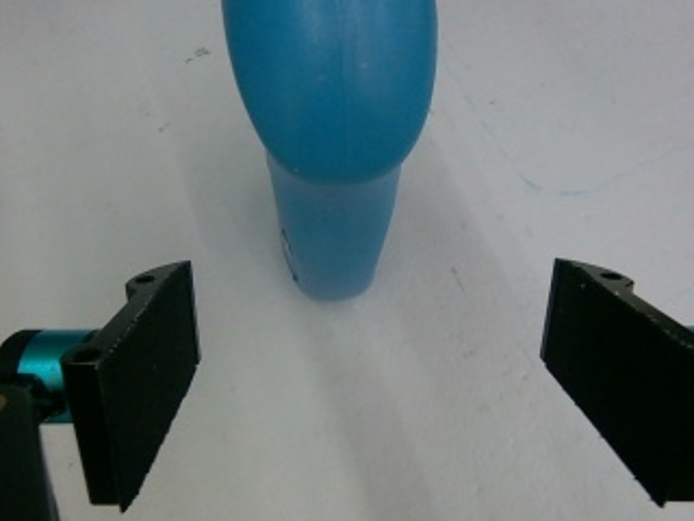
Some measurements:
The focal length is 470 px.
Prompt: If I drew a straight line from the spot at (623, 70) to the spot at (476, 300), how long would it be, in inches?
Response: Close to 7.2 in.

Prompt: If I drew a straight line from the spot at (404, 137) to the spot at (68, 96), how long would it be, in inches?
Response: Close to 10.5 in.

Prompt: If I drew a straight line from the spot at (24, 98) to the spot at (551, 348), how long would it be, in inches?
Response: Close to 12.9 in.

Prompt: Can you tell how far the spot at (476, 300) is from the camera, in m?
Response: About 0.257 m from the camera.

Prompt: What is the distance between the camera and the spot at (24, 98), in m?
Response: About 0.285 m from the camera.

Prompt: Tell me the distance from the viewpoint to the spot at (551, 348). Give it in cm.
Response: The depth is 11.0 cm.

